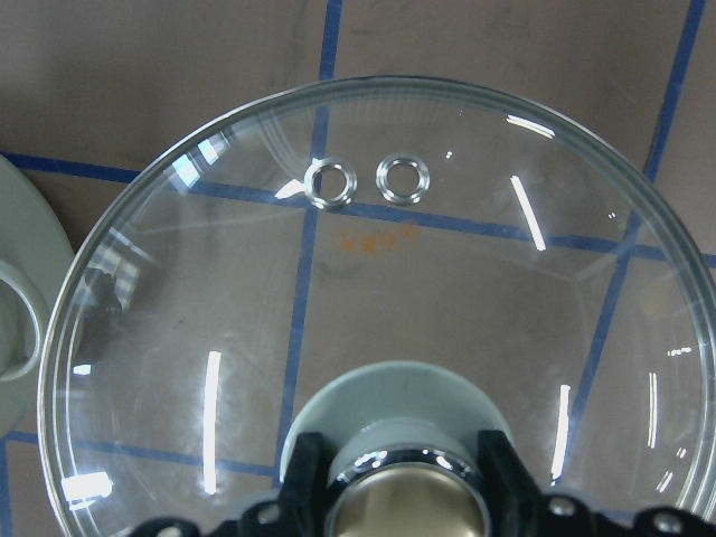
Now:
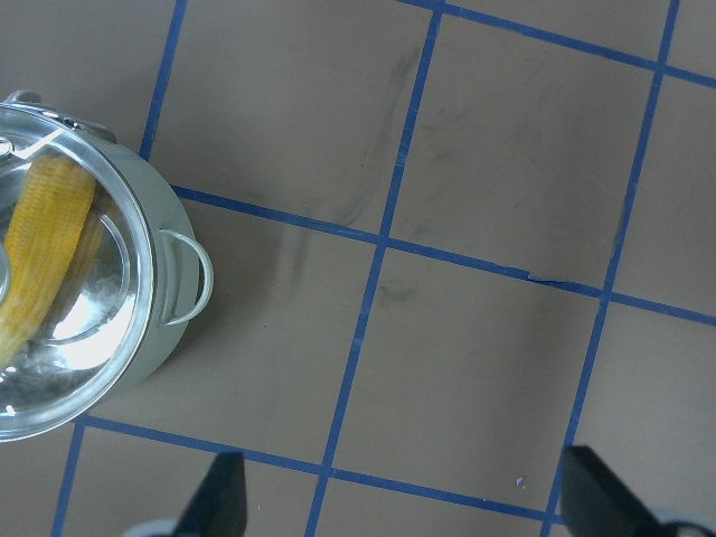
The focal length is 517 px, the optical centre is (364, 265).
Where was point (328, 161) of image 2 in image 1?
[222, 99]
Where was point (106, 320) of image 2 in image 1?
out of view
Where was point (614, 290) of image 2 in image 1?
[640, 241]
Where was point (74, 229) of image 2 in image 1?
out of view
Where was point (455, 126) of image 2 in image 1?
[400, 25]
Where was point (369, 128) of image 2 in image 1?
[273, 41]
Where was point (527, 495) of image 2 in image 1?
hidden
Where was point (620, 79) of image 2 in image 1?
out of view
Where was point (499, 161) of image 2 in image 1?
[469, 72]
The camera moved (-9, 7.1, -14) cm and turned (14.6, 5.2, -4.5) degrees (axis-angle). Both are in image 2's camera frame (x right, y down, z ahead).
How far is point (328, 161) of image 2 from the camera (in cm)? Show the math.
Match in image 1: (222, 99)
Lens distortion: small
With the camera's turn undone = (222, 99) rotated by (-14.6, -5.2, 4.5) degrees = (187, 221)
Disparity in x = 187 − 328 = -141 px
Pixels from centre = 187 − 364 = -177 px
Depth = (focal length × move right − pixels from centre × move ahead) / disparity = (517 × (-9) − (-177) × (-14)) / (-141) = (-4653 − 2478) / (-141) = -7131 / (-141) = 50.6 cm
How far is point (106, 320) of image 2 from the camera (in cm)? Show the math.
Match in image 1: out of view, so can't triangulate
Estimated depth ≈ 41.5 cm
